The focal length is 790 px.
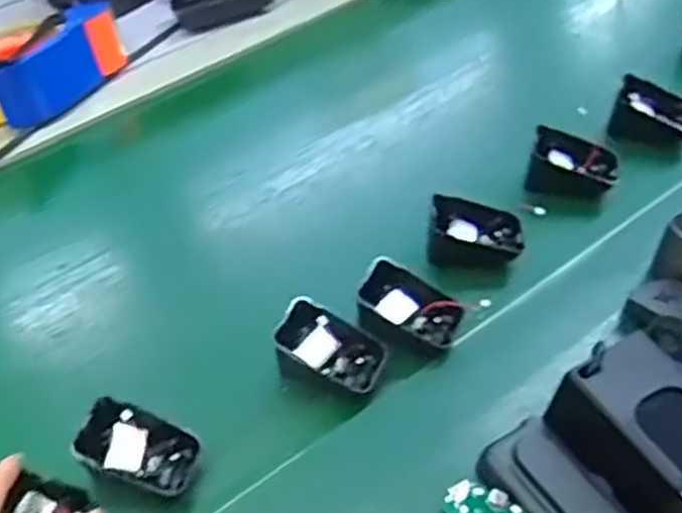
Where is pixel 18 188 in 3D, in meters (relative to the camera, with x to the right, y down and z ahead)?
(-0.305, -0.065, 0.731)

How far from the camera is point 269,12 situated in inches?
33.79

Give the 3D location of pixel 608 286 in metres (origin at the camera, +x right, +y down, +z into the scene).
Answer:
(0.182, 0.021, 0.564)

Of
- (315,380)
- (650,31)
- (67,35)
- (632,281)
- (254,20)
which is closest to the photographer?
(315,380)

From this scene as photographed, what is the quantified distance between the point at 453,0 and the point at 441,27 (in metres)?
0.03

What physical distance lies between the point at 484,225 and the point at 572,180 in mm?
91

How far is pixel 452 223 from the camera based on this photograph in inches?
23.32

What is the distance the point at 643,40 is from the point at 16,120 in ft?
2.63

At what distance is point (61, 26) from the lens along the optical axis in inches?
28.92

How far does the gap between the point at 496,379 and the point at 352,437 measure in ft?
0.34

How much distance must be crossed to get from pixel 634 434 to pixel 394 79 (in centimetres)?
66.6

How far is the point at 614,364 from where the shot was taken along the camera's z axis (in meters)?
0.45

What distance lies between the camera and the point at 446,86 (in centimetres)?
75.1

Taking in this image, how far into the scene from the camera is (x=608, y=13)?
3.605ft

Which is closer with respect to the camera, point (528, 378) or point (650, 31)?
point (528, 378)

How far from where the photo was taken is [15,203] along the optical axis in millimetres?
732

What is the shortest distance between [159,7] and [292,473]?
0.55 meters

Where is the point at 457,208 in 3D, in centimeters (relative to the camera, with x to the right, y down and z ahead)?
(8.5, -3.5, 59.7)

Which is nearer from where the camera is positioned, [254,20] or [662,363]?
[662,363]

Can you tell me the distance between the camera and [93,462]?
442 millimetres

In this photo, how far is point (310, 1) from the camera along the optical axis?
86.5 cm

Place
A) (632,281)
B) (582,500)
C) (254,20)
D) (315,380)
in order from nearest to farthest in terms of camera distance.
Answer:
(582,500) < (315,380) < (632,281) < (254,20)

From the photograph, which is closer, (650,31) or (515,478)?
(515,478)
